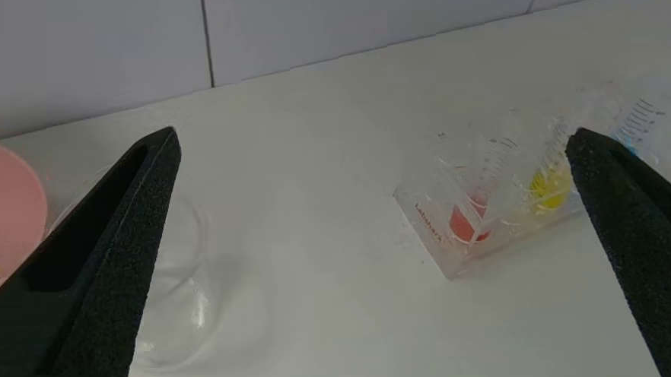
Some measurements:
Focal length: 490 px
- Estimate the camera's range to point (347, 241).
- Approximately 391 mm.
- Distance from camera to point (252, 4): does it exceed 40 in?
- No
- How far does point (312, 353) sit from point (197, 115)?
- 237 mm or so.
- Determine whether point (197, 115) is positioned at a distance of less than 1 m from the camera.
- Yes
